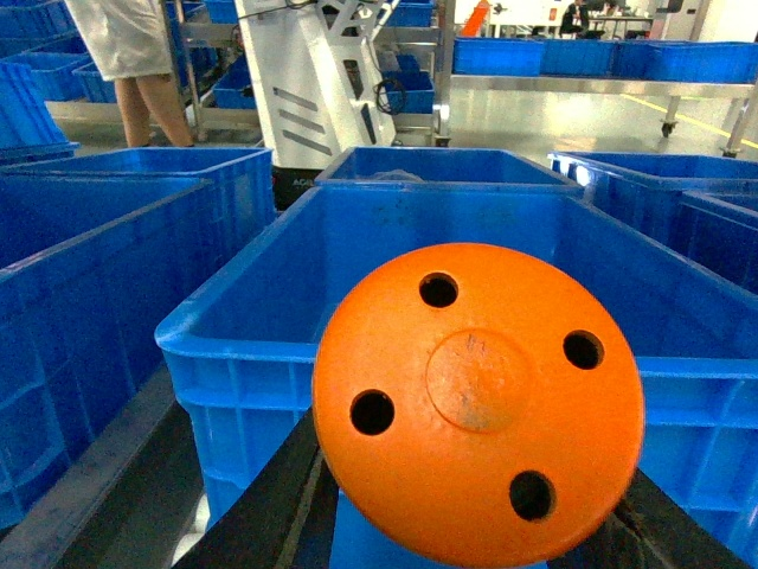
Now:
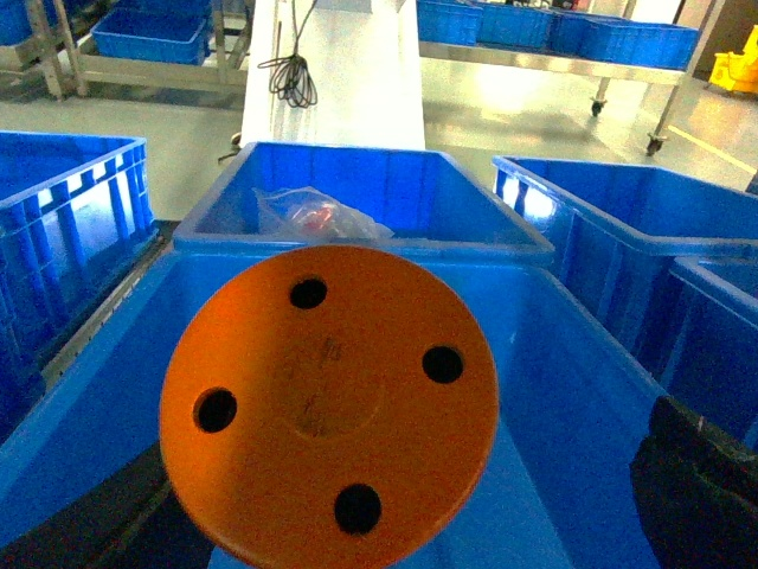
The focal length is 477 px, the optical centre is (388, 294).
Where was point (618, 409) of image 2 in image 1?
[612, 254]
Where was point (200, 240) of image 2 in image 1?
[332, 181]
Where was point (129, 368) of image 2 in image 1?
[303, 232]
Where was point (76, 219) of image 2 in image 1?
[235, 194]
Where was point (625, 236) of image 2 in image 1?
[643, 180]
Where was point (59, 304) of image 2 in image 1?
[226, 248]
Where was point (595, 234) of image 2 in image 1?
[624, 188]
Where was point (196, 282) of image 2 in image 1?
[330, 208]
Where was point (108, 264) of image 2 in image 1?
[249, 233]
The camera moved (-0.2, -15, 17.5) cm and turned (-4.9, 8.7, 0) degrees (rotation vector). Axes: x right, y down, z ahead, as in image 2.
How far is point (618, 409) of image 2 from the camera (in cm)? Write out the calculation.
Match in image 1: (612, 254)
Lens distortion: small
Corrected for the turn = (612, 254) rotated by (4.9, -8.7, 0) degrees = (531, 216)
Shift in y = 216 - 409 = -193 px
Pixels from centre = 216 - 294 = -78 px
Depth = (focal length · move down - pixels from centre · move ahead) / shift = (477 · (-15) - (-78) · 17.5) / (-193) = (-7155 - (-1365)) / (-193) = -5790 / (-193) = 30.0 cm
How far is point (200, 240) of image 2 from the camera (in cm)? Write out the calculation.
Match in image 1: (332, 181)
Lens distortion: small
Corrected for the turn = (332, 181) rotated by (4.9, -8.7, 0) degrees = (254, 133)
Shift in y = 133 - 240 = -107 px
Pixels from centre = 133 - 294 = -161 px
Depth = (focal length · move down - pixels from centre · move ahead) / shift = (477 · (-15) - (-161) · 17.5) / (-107) = (-7155 - (-2817.5)) / (-107) = -4337.5 / (-107) = 40.5 cm
